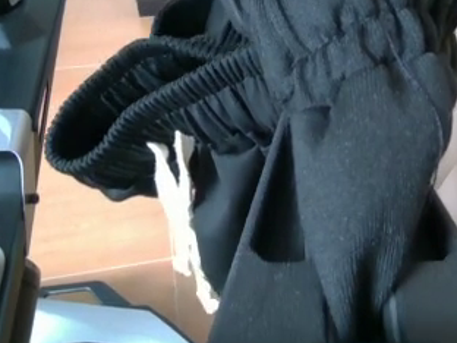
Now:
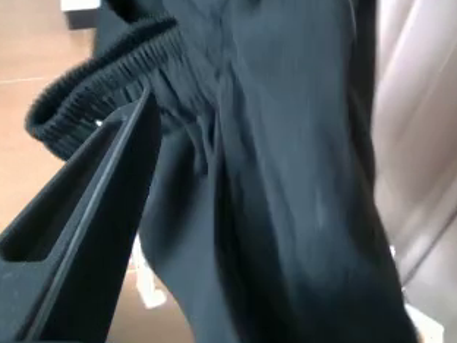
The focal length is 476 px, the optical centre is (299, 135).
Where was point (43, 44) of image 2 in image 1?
[116, 30]
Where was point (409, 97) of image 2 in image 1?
out of view
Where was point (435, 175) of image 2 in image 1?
out of view
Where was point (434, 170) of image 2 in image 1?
out of view
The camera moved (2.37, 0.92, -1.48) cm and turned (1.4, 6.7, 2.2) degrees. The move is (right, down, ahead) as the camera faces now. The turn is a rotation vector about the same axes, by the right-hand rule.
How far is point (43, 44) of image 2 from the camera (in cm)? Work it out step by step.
Match in image 1: (116, 30)
Lens distortion: small
Without the rotation = (116, 30) rotated by (-1.4, -6.7, -2.2) degrees = (46, 45)
Shift in x = 46 − 43 = 3 px, too small to triangulate
Depth ≈ 176.8 cm
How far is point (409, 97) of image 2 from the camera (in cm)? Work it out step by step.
Match in image 1: out of view, so can't triangulate
Depth ≈ 117.2 cm
